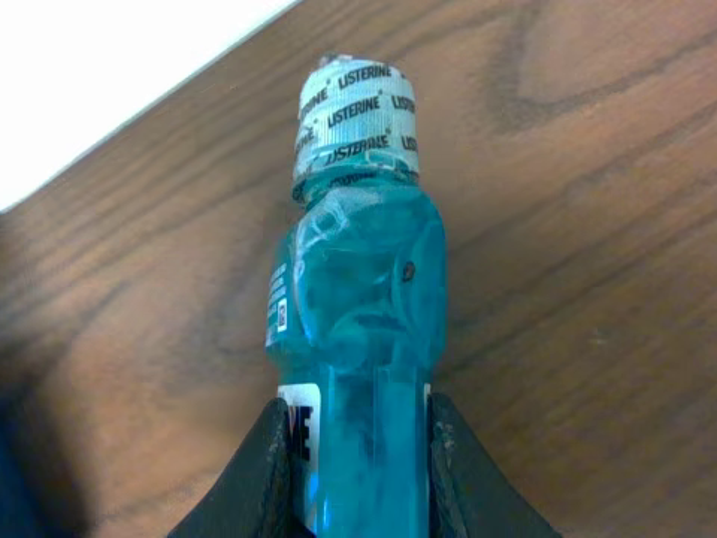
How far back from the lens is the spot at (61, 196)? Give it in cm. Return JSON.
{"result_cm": 19.2}
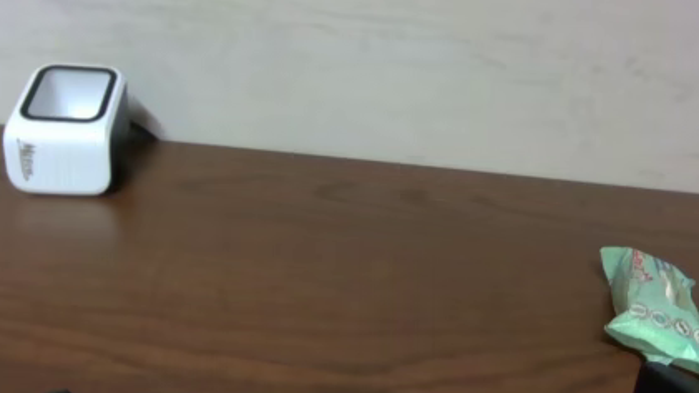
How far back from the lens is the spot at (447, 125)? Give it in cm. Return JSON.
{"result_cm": 58.7}
